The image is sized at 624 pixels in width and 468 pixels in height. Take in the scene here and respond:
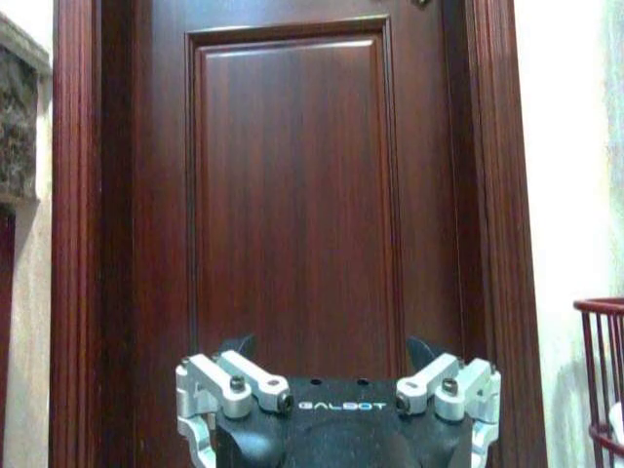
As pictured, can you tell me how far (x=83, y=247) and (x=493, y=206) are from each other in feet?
2.35

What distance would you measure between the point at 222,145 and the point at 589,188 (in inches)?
27.61

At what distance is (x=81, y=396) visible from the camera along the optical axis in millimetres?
531

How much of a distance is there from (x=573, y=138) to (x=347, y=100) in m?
0.42

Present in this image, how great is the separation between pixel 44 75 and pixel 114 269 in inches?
11.27

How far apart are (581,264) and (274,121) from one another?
2.007 ft

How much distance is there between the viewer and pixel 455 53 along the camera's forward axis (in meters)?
0.64

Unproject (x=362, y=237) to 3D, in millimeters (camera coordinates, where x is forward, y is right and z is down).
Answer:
(666, 96, 0)

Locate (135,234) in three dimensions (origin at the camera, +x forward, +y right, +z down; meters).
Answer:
(0.660, -0.379, -0.005)

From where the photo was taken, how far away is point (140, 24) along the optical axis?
2.280ft

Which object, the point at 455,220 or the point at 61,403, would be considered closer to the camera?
the point at 61,403

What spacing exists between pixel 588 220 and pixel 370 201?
0.39 metres

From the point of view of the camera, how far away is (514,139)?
550 millimetres

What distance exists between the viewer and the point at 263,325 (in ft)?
2.17

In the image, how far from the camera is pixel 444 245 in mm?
658

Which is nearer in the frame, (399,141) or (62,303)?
(62,303)

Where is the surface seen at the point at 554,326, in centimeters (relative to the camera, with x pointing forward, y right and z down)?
(54.6, 41.2, 11.5)

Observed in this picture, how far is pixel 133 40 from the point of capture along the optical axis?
68.1 cm

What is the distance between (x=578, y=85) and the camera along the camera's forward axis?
0.57 meters

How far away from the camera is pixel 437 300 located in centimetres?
65.3

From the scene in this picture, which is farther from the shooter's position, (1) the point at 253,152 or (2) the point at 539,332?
(1) the point at 253,152
